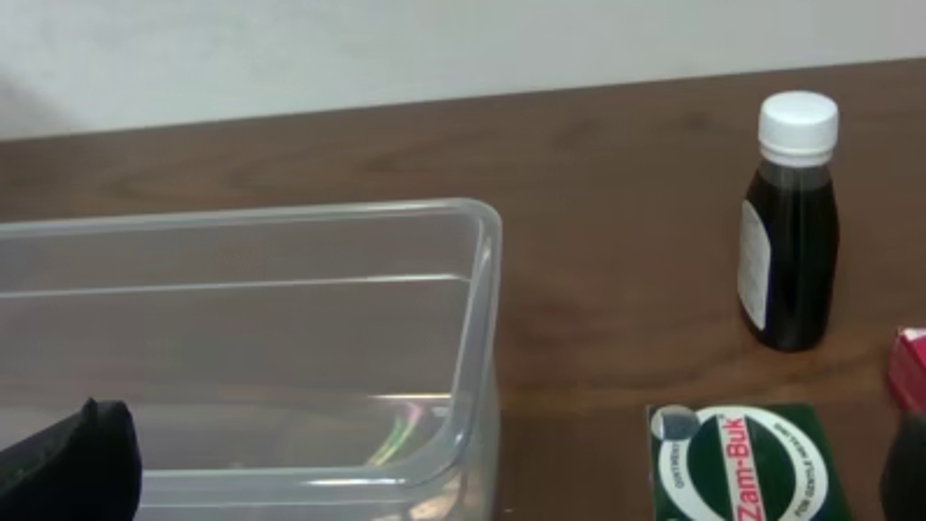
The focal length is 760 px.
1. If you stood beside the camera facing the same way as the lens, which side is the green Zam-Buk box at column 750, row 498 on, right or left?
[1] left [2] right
[2] right
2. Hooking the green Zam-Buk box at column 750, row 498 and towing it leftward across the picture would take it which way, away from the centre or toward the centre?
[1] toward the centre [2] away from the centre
[1] toward the centre
